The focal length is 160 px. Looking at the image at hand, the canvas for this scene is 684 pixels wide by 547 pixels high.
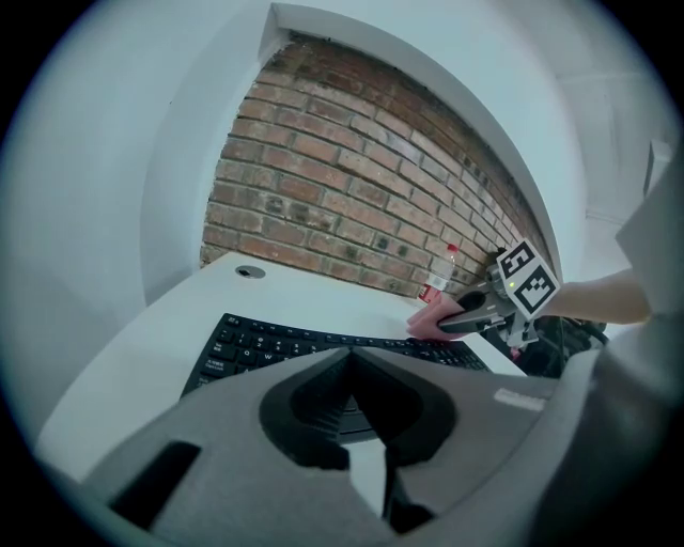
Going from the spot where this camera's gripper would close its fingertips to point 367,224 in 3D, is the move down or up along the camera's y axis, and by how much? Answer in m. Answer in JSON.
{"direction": "up", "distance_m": 0.188}

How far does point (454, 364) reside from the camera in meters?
0.21

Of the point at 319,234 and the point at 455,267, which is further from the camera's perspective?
the point at 455,267

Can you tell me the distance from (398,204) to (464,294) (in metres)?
0.32

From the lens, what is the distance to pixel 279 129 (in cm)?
31.6

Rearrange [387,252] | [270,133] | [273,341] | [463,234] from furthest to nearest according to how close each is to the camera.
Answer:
[463,234] → [387,252] → [270,133] → [273,341]

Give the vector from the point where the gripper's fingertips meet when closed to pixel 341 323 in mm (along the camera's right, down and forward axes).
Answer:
(-16, 41, 174)

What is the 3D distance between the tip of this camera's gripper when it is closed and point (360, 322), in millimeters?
204

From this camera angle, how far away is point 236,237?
15.10 inches

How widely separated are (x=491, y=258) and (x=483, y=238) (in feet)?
0.45

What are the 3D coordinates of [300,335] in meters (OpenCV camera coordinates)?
(-0.053, 0.076, 0.179)

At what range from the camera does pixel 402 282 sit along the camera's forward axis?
54.7 cm

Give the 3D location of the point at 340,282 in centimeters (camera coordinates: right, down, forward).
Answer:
(-1.6, 3.3, 47.4)

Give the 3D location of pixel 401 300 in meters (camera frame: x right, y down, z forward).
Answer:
(0.183, 0.097, 0.512)

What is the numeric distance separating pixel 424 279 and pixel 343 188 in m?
0.43

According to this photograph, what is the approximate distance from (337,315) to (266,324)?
0.15 meters

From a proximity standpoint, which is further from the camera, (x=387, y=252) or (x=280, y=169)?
(x=387, y=252)

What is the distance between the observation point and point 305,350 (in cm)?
15.9

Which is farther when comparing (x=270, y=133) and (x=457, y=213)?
(x=457, y=213)

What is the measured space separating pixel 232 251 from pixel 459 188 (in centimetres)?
77.0

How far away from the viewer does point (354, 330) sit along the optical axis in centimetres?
27.5

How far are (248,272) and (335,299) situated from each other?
0.669 feet

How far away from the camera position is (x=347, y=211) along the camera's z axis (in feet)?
1.41

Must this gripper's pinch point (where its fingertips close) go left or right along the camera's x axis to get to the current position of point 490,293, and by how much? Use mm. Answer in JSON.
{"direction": "right", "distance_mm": 226}

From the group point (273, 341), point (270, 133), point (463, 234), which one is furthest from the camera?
point (463, 234)

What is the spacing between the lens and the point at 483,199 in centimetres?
51.4

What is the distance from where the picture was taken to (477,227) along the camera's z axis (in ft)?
1.80
